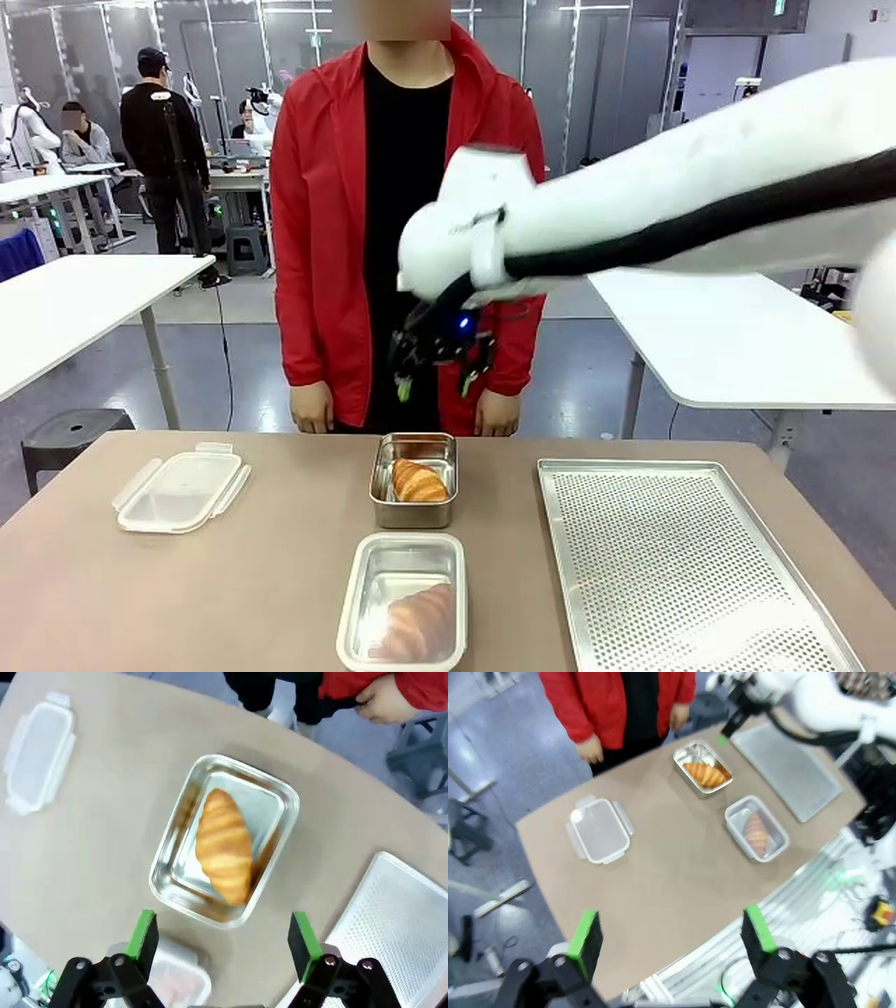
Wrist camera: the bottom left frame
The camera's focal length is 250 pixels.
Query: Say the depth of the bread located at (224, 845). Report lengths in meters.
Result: around 0.288 m
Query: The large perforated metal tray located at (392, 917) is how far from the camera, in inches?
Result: around 12.7 in
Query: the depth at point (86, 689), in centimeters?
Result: around 31.7 cm
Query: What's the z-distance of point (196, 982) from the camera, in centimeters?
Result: around 35.0 cm
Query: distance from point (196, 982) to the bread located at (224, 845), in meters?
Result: around 0.224 m
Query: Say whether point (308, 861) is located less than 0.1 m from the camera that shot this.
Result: nope
